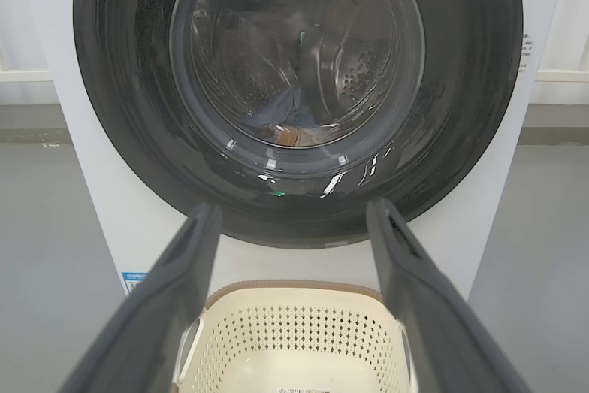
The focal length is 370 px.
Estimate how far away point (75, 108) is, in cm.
42.6
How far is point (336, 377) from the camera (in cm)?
53.3
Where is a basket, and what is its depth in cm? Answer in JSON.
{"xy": [296, 358], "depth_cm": 55.7}
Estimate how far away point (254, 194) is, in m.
0.459
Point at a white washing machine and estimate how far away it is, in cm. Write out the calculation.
Position in the image: (293, 29)
Opposite edges: (57, 90), (530, 90)
Span in pixels = 530 − 57 = 473 px
True span ≈ 54.8 cm
Depth = focal length × true span ÷ span in pixels = 370 × 54.8 ÷ 473 = 42.9 cm
